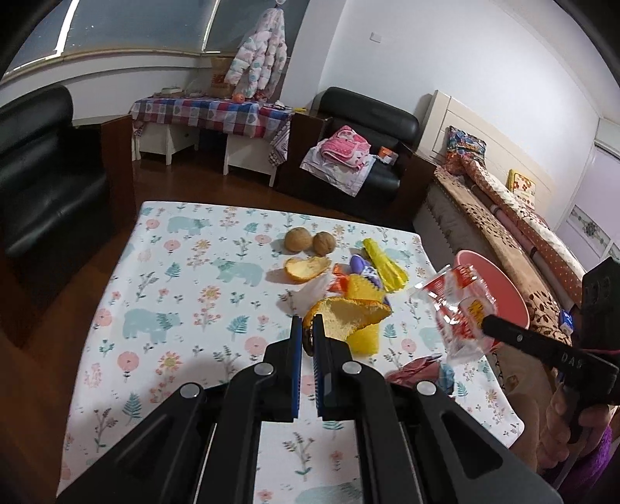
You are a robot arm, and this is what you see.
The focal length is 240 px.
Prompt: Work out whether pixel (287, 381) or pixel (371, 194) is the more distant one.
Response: pixel (371, 194)

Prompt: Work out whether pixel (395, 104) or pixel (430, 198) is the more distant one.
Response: pixel (395, 104)

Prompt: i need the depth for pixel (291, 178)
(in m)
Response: 1.43 metres

